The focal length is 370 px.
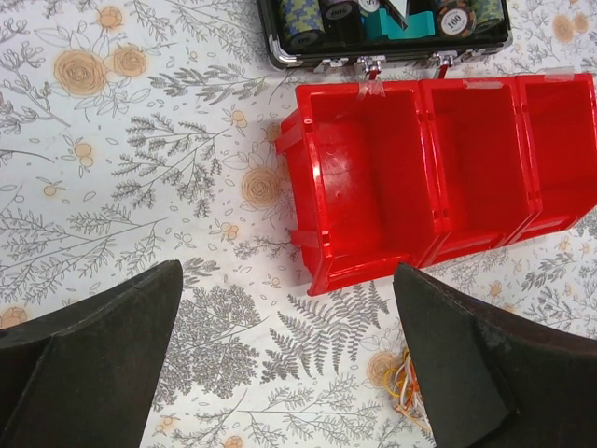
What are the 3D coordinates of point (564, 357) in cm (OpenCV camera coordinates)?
(4.4, 2.1, 5.8)

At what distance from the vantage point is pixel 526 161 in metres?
0.37

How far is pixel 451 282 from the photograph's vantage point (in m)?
0.43

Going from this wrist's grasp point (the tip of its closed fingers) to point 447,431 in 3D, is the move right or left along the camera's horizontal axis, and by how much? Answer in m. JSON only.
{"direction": "right", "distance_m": 0.044}

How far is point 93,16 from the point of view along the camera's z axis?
1.019 feet

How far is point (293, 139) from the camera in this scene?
1.041 ft

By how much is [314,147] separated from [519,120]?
0.23m

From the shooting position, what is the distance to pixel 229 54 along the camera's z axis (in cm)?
34.9

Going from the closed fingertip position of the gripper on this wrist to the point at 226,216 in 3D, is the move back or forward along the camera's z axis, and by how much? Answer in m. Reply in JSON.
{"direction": "forward", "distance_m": 0.196}

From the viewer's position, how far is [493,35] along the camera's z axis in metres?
0.42

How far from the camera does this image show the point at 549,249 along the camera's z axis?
0.49 meters

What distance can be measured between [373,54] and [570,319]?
17.70 inches

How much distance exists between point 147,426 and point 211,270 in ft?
0.48

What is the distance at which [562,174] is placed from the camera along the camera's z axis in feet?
1.45

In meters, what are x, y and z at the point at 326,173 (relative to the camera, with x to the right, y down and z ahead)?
(0.037, -0.056, 0.377)

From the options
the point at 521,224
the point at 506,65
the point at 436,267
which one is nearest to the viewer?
the point at 521,224

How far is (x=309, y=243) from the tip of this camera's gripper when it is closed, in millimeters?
171

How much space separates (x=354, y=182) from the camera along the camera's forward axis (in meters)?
0.39

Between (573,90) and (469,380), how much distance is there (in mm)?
471

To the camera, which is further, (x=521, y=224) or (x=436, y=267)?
(x=436, y=267)

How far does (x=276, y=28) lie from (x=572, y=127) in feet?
1.19

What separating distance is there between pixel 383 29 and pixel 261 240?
241 mm

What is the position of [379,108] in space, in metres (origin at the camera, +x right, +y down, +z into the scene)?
(0.084, -0.113, 0.348)

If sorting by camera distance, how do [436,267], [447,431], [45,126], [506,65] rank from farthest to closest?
[506,65]
[436,267]
[45,126]
[447,431]

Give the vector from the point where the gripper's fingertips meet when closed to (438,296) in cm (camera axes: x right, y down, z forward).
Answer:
(4.4, 0.2, -4.4)

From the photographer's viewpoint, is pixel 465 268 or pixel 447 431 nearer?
pixel 447 431
